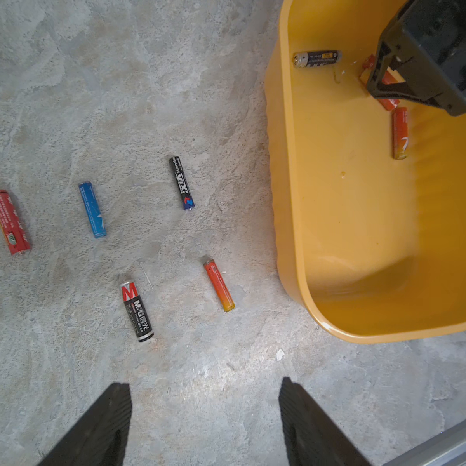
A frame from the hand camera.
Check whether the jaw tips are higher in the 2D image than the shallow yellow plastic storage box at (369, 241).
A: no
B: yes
A
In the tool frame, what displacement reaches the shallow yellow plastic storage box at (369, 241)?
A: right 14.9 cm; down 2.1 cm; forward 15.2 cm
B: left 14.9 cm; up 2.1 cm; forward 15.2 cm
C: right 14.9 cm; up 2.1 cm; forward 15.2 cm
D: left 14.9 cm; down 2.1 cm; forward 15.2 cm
A
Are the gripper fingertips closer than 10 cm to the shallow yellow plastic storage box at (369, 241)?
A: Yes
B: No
B
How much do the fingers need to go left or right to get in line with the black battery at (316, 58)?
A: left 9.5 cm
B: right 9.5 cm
B
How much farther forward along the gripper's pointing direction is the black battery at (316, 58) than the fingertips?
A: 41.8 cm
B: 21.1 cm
B
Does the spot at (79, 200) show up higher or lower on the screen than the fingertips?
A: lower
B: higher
B
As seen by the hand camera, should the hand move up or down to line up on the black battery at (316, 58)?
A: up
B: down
A
